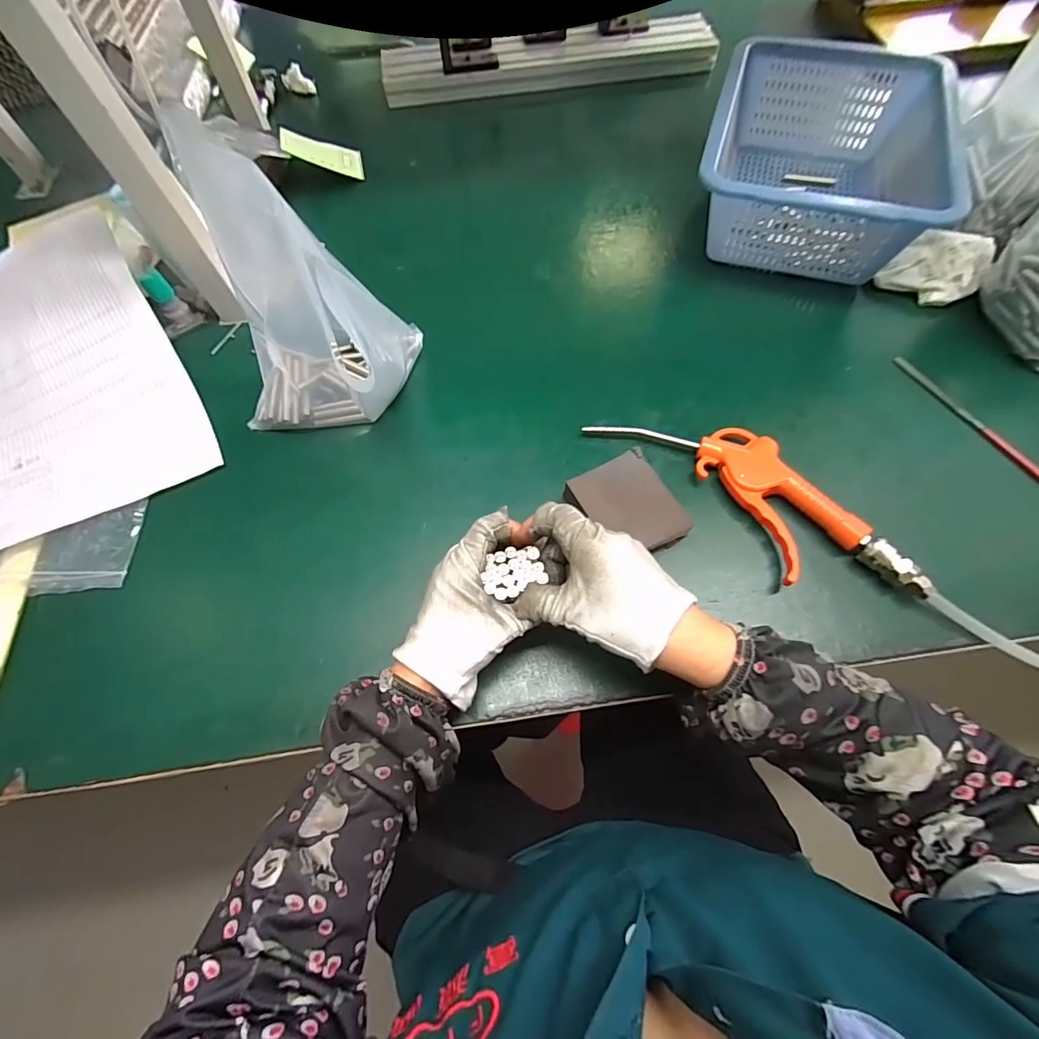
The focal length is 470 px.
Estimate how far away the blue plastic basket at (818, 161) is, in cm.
50.9
